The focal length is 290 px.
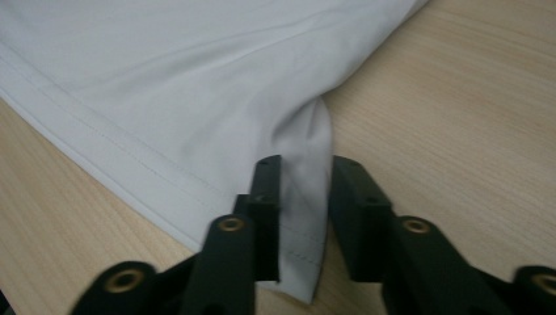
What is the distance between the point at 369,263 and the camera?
0.238 feet

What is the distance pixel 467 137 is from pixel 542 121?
29mm

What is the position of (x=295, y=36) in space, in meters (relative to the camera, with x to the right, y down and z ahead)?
(0.010, -0.064, 0.150)

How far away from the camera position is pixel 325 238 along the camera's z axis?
0.090m

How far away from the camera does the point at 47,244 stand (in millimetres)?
123

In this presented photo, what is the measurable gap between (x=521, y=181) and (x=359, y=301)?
0.075 m

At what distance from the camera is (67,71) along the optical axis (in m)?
0.166

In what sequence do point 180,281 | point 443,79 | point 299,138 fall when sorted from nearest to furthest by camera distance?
point 180,281 < point 299,138 < point 443,79

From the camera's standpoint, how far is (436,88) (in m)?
0.127

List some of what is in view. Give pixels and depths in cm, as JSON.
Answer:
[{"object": "shirt", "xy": [304, 70], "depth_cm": 13.9}]

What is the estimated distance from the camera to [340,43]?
5.61 inches

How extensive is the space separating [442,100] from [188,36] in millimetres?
137

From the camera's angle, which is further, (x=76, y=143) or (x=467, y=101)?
(x=76, y=143)

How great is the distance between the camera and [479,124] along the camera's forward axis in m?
0.117

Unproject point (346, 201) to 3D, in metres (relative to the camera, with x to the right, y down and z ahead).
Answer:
(0.019, 0.012, 0.079)

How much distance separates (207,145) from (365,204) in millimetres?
84

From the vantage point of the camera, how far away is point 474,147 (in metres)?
0.113

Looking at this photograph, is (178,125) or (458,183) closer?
(458,183)
